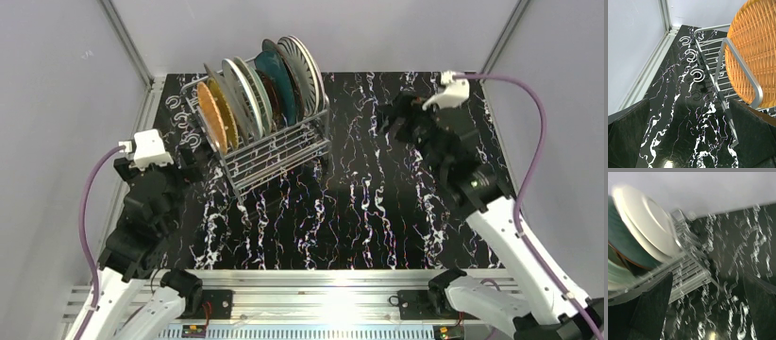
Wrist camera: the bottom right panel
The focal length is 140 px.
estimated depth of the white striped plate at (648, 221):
28.0 cm.
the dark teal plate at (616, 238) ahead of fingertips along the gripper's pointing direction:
11.5 cm.
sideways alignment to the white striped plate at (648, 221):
12.2 cm to the left.
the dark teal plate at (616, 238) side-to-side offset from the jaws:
17.5 cm to the left.
